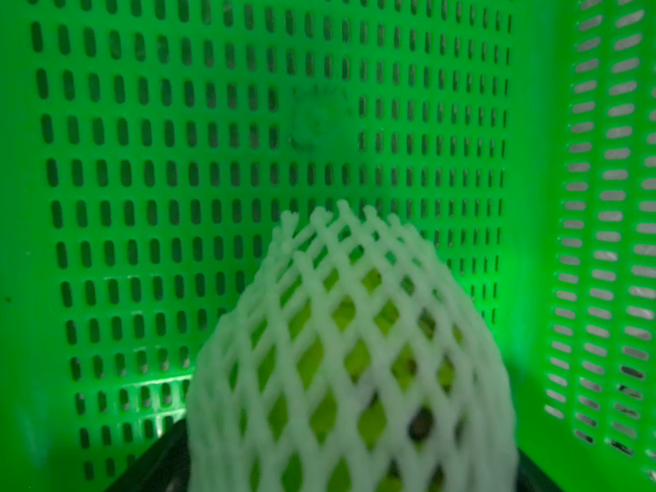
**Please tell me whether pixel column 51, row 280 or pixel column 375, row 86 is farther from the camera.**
Pixel column 375, row 86.

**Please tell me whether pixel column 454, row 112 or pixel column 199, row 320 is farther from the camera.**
Pixel column 454, row 112.

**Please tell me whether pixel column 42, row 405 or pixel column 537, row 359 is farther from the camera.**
Pixel column 537, row 359.

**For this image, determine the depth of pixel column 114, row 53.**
9.9 cm.

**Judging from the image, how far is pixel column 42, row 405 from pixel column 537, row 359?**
19.8 cm.

